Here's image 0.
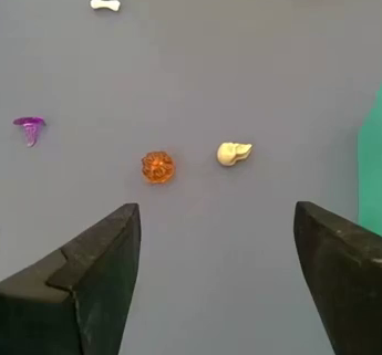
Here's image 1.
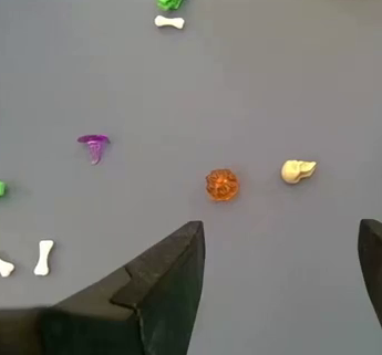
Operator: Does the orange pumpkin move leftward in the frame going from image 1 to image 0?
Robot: Yes.
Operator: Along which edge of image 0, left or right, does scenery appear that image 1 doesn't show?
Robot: Right.
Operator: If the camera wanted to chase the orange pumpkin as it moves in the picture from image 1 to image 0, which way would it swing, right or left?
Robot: Left.
